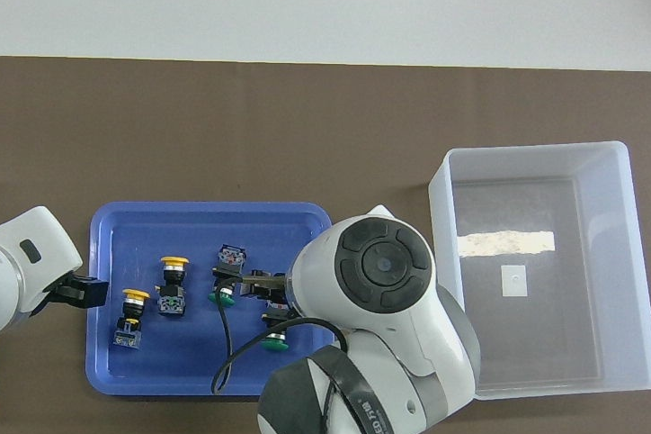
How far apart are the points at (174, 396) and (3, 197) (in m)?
0.38
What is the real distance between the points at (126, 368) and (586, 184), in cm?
71.4
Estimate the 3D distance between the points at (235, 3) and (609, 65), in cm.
57.8
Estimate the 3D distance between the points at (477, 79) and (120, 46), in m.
0.54
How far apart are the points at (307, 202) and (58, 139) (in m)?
0.38
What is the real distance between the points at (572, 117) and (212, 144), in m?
0.54
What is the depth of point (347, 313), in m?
0.45
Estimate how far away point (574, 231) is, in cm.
89.5
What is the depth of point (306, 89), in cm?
92.7
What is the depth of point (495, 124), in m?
0.92
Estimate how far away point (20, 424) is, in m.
0.85
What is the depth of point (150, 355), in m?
0.87
